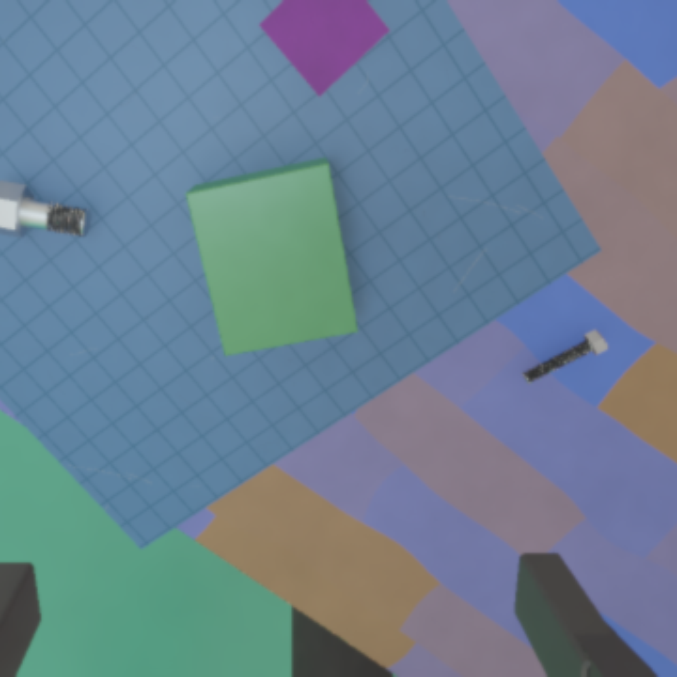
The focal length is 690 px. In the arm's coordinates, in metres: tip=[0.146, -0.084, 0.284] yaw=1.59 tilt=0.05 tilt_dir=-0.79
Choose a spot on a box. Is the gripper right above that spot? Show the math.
Box: pixel (273, 256)
Where the gripper would land: (286, 268)
Gap right in the picture ≈ -0.007 m
Gap up in the picture ≈ 0.006 m
Picture right, in the arm's axes = (cos(yaw), sin(yaw)) = (cos(1.59), sin(1.59)) = (-0.019, 1.000)
Picture up, in the arm's axes = (-sin(yaw), cos(yaw)) = (-1.000, -0.019)
Move = gap right * picture right + gap up * picture up = -0.007 * (-0.019, 1.000) + 0.006 * (-1.000, -0.019) = (-0.006, -0.007) m
New position = tip + move = (0.146, -0.084) + (-0.006, -0.007) = (0.140, -0.091) m
Length of the move = sqrt((-0.006)^2 + (-0.007)^2) = 0.009 m
Lined up (within 0.02 m)? 0.009 < 0.02, so yes
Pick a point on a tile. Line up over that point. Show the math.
Tile: pixel (324, 36)
Where the gripper would land: (286, 268)
Gap right in the picture ≈ 0.020 m
Gap up in the picture ≈ 0.110 m
Picture right, in the arm's axes = (cos(yaw), sin(yaw)) = (cos(1.59), sin(1.59)) = (-0.019, 1.000)
Picture up, in the arm's axes = (-sin(yaw), cos(yaw)) = (-1.000, -0.019)
Move = gap right * picture right + gap up * picture up = 0.020 * (-0.019, 1.000) + 0.110 * (-1.000, -0.019) = (-0.110, 0.018) m
New position = tip + move = (0.146, -0.084) + (-0.110, 0.018) = (0.036, -0.066) m
Length of the move = sqrt((-0.110)^2 + 0.018^2) = 0.111 m
Lined up before moving (within 0.02 m)? 0.111 >= 0.02, so no
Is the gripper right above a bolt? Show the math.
Bolt: pixel (31, 211)
Where the gripper would land: (286, 268)
Gap right in the picture ≈ -0.133 m
Gap up in the picture ≈ 0.029 m
Picture right, in the arm's axes = (cos(yaw), sin(yaw)) = (cos(1.59), sin(1.59)) = (-0.019, 1.000)
Picture up, in the arm's axes = (-sin(yaw), cos(yaw)) = (-1.000, -0.019)
Move = gap right * picture right + gap up * picture up = -0.133 * (-0.019, 1.000) + 0.029 * (-1.000, -0.019) = (-0.026, -0.134) m
New position = tip + move = (0.146, -0.084) + (-0.026, -0.134) = (0.120, -0.218) m
Length of the move = sqrt((-0.026)^2 + (-0.134)^2) = 0.136 m
Lined up (within 0.02 m)? 0.136 >= 0.02, so no
